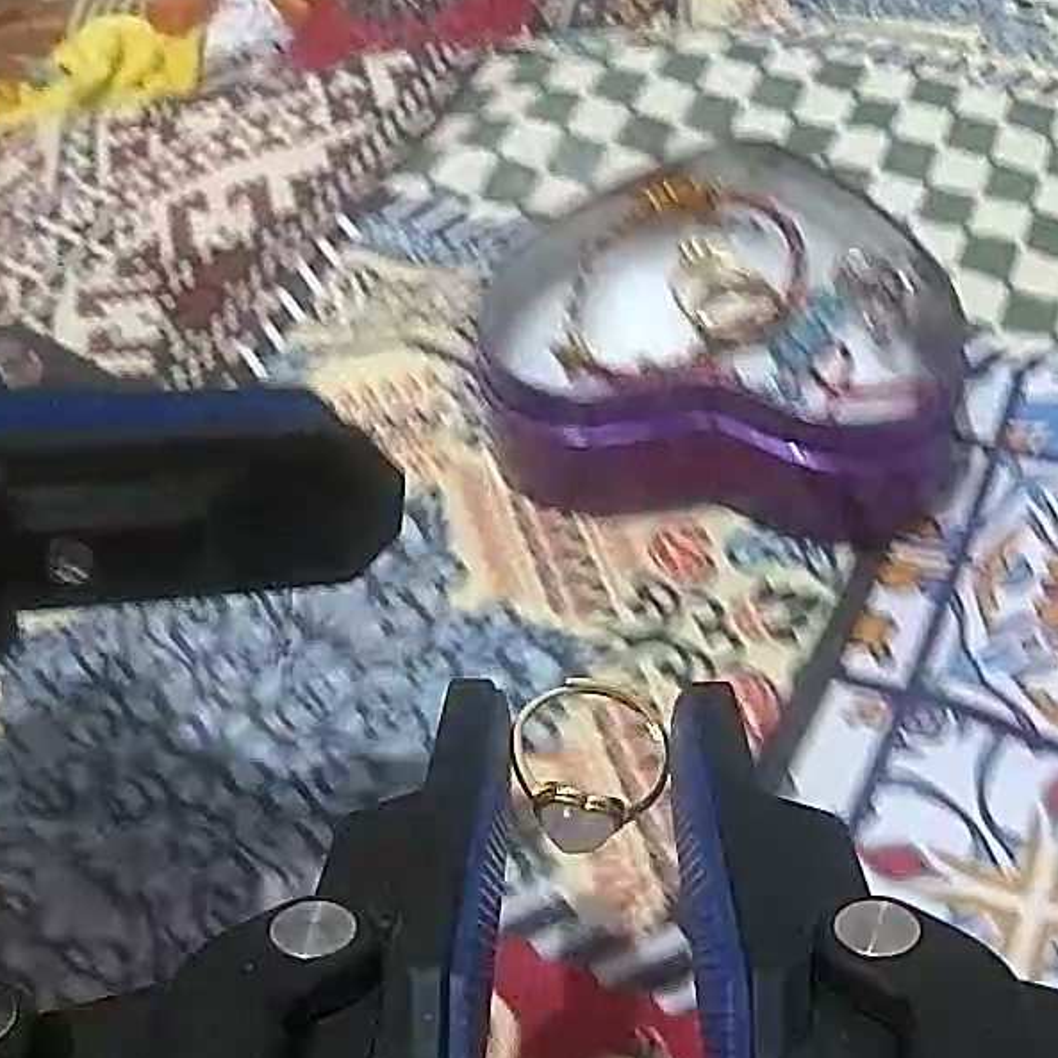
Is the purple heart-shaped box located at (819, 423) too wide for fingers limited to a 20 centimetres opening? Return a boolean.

false

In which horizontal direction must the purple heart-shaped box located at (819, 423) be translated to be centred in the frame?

left

